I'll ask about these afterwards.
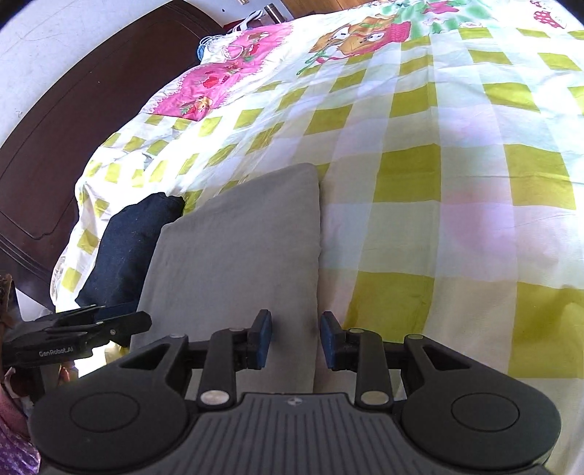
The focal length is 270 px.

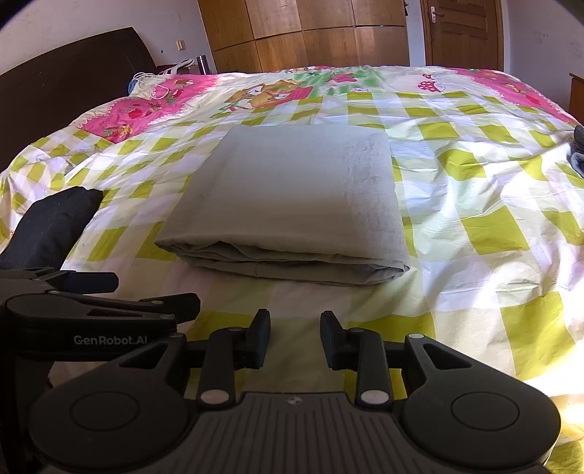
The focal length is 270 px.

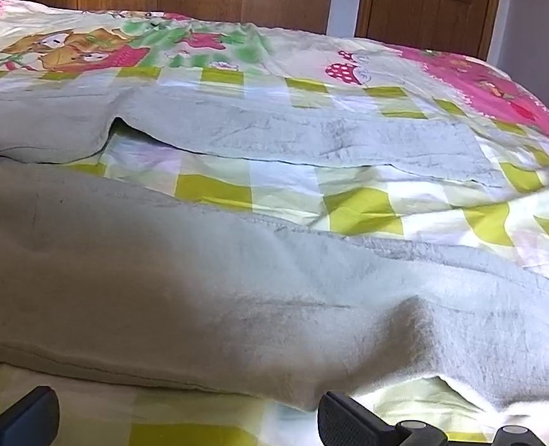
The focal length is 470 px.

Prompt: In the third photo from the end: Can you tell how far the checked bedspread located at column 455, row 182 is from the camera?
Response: around 16.8 cm

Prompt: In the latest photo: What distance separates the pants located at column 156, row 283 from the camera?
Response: around 23.8 cm

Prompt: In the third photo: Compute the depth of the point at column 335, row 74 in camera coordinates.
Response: around 72.1 cm

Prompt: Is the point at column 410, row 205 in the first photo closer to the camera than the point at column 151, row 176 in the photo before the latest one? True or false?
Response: true

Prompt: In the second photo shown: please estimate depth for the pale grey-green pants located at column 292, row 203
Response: around 22.1 cm

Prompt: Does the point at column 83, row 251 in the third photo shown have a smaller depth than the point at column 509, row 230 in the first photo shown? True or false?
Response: false

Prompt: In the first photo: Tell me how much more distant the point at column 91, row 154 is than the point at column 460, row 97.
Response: around 55.8 cm

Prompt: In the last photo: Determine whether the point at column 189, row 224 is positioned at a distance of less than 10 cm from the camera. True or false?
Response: false

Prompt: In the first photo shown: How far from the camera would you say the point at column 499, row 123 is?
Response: around 16.4 cm

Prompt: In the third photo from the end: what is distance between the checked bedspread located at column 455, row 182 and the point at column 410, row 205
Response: around 4.0 cm

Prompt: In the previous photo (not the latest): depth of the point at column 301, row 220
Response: around 20.3 cm

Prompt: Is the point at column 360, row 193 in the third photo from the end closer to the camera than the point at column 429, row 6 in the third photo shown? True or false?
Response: true

